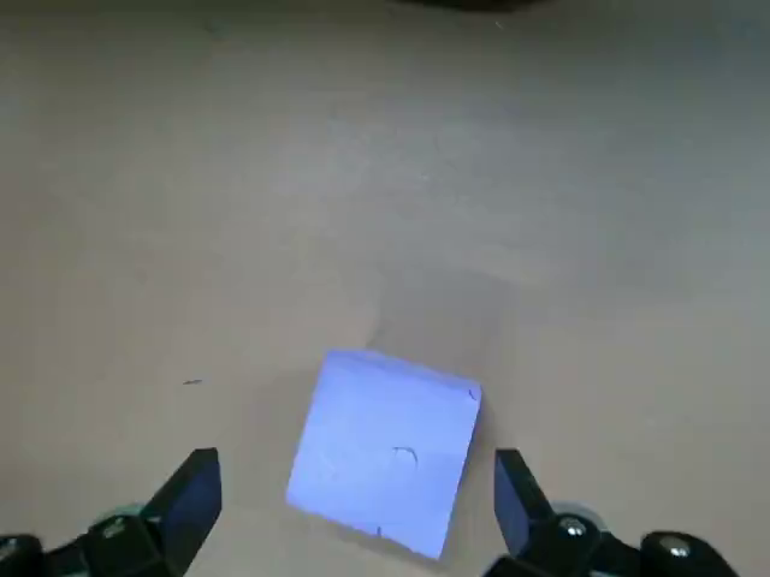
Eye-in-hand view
Test: the purple foam square block width greater than 1 inch? Format: JSON Answer: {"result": true}
